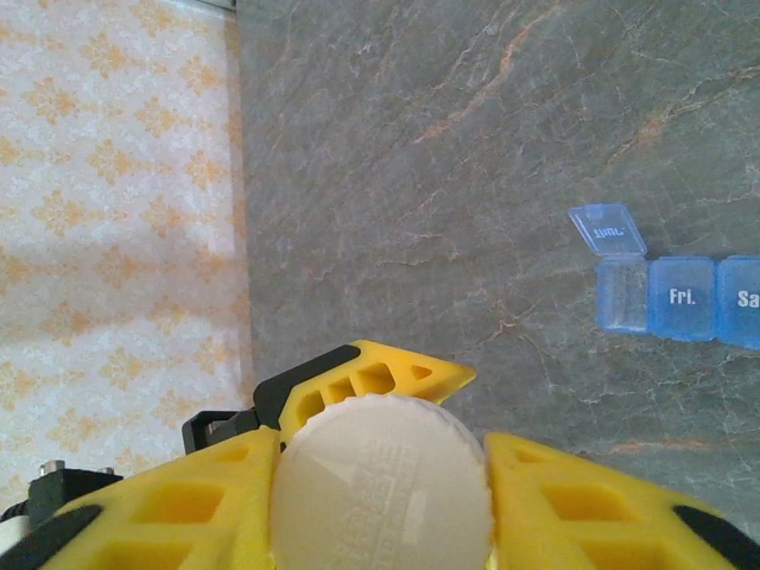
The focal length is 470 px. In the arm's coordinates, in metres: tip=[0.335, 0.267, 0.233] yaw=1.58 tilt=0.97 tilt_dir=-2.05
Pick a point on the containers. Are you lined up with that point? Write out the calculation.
Containers: at (683, 297)
Where the gripper would land, going straight down: (386, 455)
Error right in the picture ~ -0.015 m (measured parallel to the ground, though from here the point appears right of the landing spot)
Error up in the picture ~ 0.020 m
Picture right, in the arm's axes = (cos(yaw), sin(yaw)) = (cos(1.58), sin(1.58)) = (-0.009, 1.000)
Picture up, in the arm's axes = (-sin(yaw), cos(yaw)) = (-1.000, -0.009)
Move = error right * picture right + error up * picture up = -0.015 * (-0.009, 1.000) + 0.020 * (-1.000, -0.009) = (-0.020, -0.015) m
New position = tip + move = (0.335, 0.267) + (-0.020, -0.015) = (0.315, 0.252) m
Distance to move = sqrt((-0.020)**2 + (-0.015)**2) = 0.025 m
Lined up (within 0.02 m)? 0.025 >= 0.02, so no
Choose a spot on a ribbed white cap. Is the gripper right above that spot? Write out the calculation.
Ribbed white cap: at (380, 487)
Where the gripper would land, going straight down: (386, 455)
Error right in the picture ~ 0.010 m
Error up in the picture ~ 0.001 m
Picture right, in the arm's axes = (cos(yaw), sin(yaw)) = (cos(1.58), sin(1.58)) = (-0.009, 1.000)
Picture up, in the arm's axes = (-sin(yaw), cos(yaw)) = (-1.000, -0.009)
Move = error right * picture right + error up * picture up = 0.010 * (-0.009, 1.000) + 0.001 * (-1.000, -0.009) = (-0.001, 0.010) m
New position = tip + move = (0.335, 0.267) + (-0.001, 0.010) = (0.334, 0.277) m
Distance to move = sqrt((-0.001)**2 + 0.010**2) = 0.010 m
Lined up (within 0.02 m)? 0.010 < 0.02, so yes
